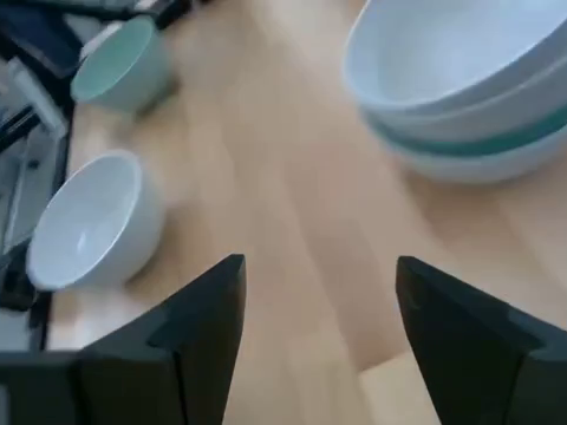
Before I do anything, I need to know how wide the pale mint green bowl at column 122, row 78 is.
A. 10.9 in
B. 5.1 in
B. 5.1 in
